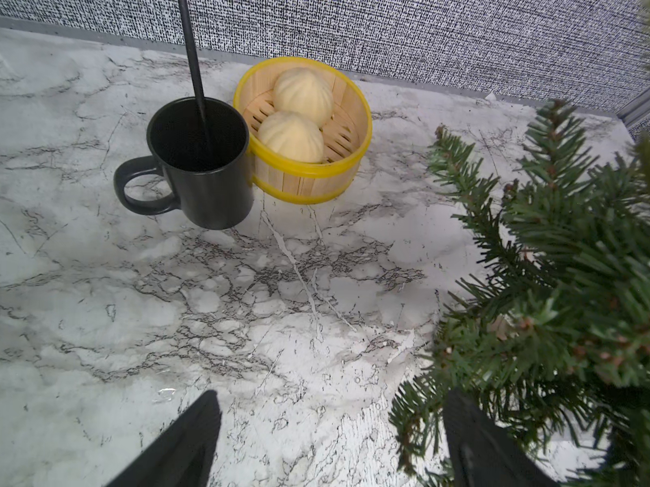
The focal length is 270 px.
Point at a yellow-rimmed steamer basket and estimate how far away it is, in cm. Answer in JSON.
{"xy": [300, 183], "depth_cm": 30.3}
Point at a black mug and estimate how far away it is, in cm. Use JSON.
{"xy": [208, 175], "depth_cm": 22.1}
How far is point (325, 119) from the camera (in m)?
0.34
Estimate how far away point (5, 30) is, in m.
0.33
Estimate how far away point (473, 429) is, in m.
0.06
